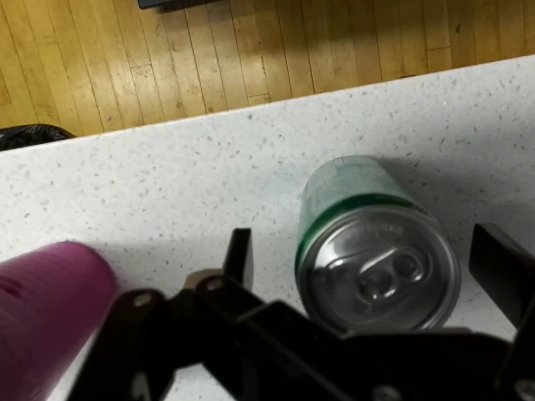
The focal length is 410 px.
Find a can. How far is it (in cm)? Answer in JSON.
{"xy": [377, 270], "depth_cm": 13.3}
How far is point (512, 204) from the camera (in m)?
0.233
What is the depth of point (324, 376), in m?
0.075
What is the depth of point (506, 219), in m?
0.235
